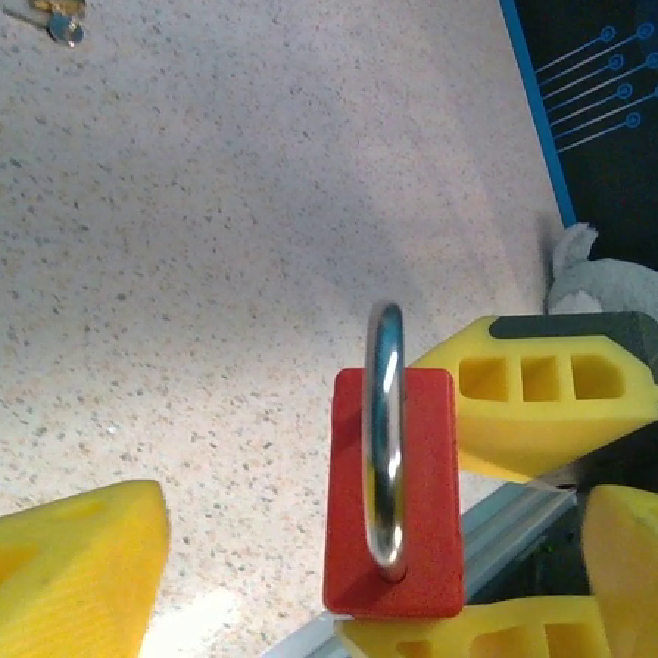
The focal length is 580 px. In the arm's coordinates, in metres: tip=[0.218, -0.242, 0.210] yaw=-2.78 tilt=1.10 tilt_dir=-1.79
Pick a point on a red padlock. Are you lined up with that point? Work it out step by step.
Red padlock: pixel (393, 558)
Where the gripper would land if it went straight down: (374, 514)
Error right in the picture ≈ -0.007 m (measured parallel to the ground, though from here the point appears right of the landing spot)
Error up in the picture ≈ -0.006 m
Picture right, in the arm's axes = (cos(yaw), sin(yaw)) = (cos(-2.78), sin(-2.78)) = (-0.935, -0.354)
Picture up, in the arm's axes = (-sin(yaw), cos(yaw)) = (0.354, -0.935)
Move = error right * picture right + error up * picture up = -0.007 * (-0.935, -0.354) + (-0.006) * (0.354, -0.935) = (0.004, 0.008) m
Target = tip + move = (0.218, -0.242) + (0.004, 0.008) = (0.222, -0.234) m
Distance to move = sqrt(0.004^2 + 0.008^2) = 0.009 m
Lined up (within 0.02 m)? 0.009 < 0.02, so yes
